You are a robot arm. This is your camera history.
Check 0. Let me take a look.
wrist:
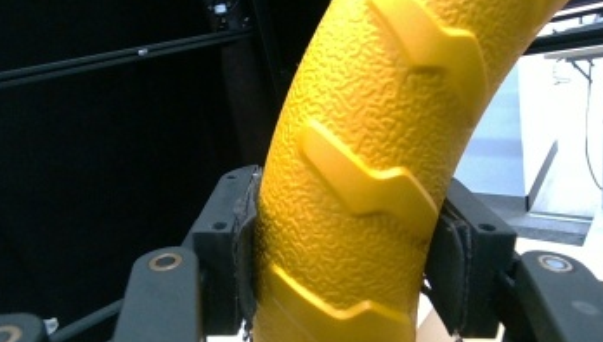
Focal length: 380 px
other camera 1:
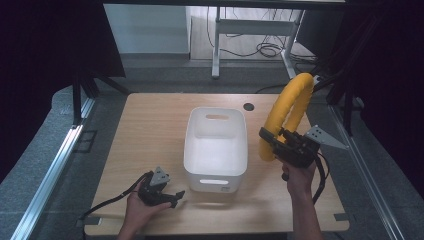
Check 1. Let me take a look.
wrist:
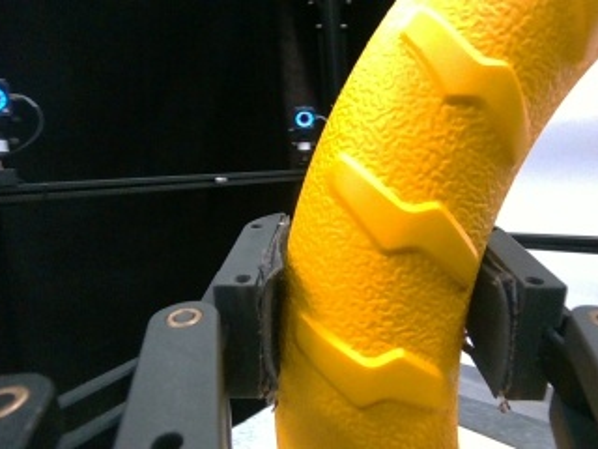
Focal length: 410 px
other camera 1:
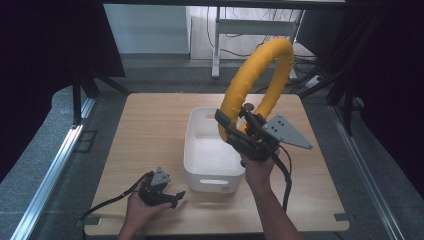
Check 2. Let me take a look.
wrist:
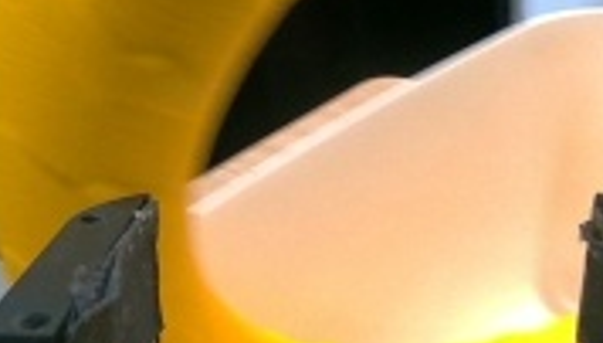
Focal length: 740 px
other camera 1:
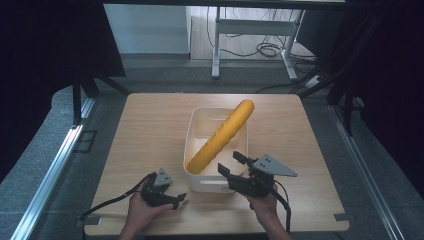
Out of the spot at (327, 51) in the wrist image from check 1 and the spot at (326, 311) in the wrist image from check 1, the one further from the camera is the spot at (327, 51) in the wrist image from check 1.
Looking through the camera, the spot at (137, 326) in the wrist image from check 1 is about 1.20 meters away.
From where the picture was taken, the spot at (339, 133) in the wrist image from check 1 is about 0.07 meters away.
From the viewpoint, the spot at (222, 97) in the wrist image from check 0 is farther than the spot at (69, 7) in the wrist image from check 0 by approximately 0.41 meters.
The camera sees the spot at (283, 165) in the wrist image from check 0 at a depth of 0.08 meters.
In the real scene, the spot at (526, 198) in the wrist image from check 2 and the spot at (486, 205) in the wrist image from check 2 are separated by 0.03 meters, point to point.
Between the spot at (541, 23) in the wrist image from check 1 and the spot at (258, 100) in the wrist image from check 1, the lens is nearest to the spot at (541, 23) in the wrist image from check 1.
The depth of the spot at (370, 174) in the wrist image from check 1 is 0.07 meters.
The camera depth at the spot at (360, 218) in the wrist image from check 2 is 0.29 meters.
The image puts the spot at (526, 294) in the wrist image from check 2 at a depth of 0.36 meters.
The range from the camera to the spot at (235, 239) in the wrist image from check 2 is 0.25 meters.
